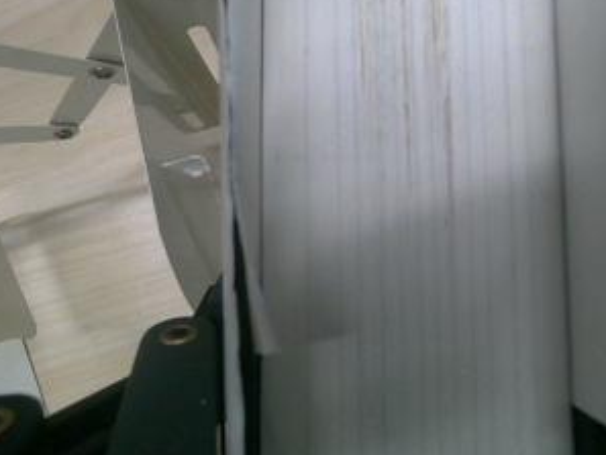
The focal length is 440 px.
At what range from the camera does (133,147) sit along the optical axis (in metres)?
0.26

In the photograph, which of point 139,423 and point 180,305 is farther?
point 180,305

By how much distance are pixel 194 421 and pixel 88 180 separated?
241mm

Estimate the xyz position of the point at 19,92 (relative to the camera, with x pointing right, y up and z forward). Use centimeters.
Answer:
(-16.6, 7.9, 26.7)

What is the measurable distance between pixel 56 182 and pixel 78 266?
5.1cm

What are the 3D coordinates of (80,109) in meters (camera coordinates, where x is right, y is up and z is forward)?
(-0.092, 0.049, 0.187)

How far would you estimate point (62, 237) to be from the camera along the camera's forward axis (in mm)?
260

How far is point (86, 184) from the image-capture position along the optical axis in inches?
10.33

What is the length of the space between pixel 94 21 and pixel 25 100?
0.204 ft

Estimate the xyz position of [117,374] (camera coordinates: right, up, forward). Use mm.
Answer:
(-105, -83, 254)

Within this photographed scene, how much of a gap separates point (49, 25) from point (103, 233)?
12.8 centimetres

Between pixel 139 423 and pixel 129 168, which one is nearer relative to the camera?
pixel 139 423

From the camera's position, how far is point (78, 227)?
26.0 centimetres

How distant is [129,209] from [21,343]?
95 mm

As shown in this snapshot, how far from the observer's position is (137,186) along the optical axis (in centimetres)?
26.2

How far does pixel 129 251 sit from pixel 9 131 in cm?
9.2

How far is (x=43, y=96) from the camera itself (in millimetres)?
267

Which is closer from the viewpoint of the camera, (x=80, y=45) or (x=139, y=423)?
(x=139, y=423)

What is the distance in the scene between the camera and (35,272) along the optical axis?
0.26 metres

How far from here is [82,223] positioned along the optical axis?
261 millimetres

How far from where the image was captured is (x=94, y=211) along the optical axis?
0.857 feet
